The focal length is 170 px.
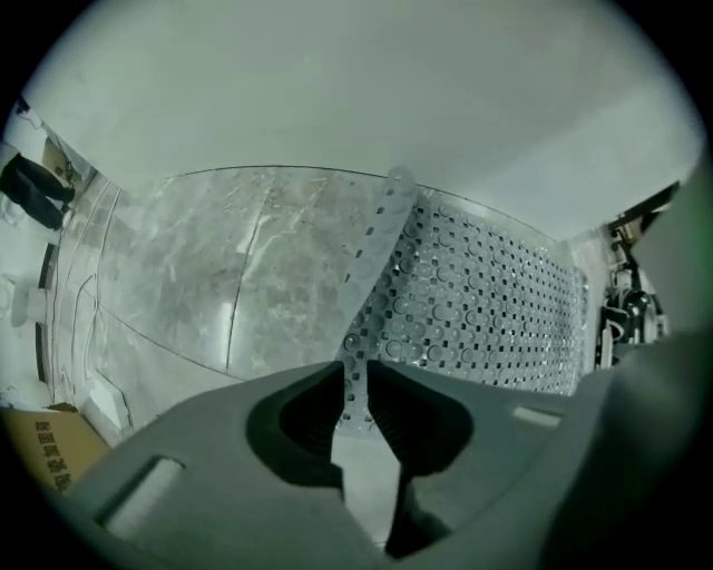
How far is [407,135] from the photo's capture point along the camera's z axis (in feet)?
0.583

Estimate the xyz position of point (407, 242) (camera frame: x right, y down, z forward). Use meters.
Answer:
(0.072, -0.057, 0.229)

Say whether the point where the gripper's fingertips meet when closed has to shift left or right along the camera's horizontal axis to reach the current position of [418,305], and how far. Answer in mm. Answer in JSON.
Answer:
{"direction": "right", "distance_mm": 73}

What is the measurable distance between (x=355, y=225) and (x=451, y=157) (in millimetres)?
178

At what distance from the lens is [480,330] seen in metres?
0.211

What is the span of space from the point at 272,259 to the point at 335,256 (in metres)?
0.089

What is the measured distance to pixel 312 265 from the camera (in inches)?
8.66

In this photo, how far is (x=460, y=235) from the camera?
0.788 ft

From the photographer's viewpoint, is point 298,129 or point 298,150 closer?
point 298,129

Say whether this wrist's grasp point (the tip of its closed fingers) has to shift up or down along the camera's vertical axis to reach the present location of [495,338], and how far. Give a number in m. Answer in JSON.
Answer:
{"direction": "down", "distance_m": 0.034}

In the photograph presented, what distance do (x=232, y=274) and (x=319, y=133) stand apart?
23.7 cm

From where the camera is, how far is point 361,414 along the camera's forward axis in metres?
0.179

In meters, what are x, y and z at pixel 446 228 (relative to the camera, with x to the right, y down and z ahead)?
(0.142, -0.085, 0.240)

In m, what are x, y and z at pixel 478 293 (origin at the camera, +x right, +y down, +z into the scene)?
(0.185, 0.017, 0.222)

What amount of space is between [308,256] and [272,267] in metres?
0.052

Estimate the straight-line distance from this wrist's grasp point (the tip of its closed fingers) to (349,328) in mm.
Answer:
90

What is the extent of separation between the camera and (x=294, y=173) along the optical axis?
0.249 metres

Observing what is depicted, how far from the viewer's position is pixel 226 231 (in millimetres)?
221

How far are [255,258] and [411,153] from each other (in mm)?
272

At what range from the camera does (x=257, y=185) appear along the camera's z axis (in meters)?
0.240

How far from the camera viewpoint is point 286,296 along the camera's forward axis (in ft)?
0.687

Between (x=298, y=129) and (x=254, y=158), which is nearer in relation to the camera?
(x=298, y=129)

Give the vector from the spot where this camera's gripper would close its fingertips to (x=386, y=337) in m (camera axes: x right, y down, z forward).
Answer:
(0.029, 0.015, 0.090)

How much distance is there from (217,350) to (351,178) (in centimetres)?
33.2
